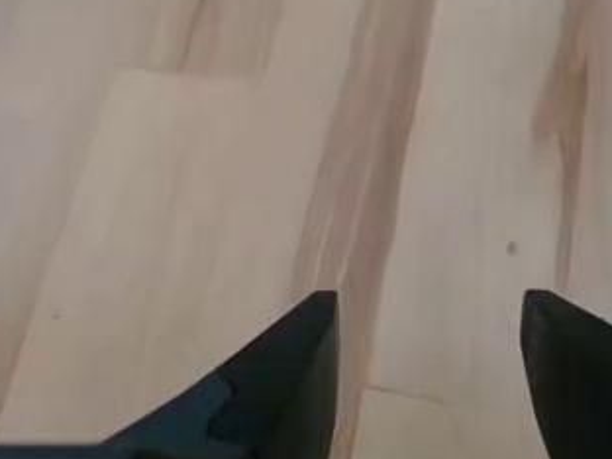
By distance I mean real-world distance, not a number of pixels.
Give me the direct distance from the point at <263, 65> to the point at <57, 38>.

About 0.069 m.

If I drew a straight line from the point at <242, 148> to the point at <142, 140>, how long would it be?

About 0.031 m.

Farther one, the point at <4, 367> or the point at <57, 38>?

The point at <57, 38>.

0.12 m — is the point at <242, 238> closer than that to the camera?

No.

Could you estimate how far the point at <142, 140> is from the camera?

About 0.193 m.

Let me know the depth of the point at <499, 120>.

About 0.176 m.

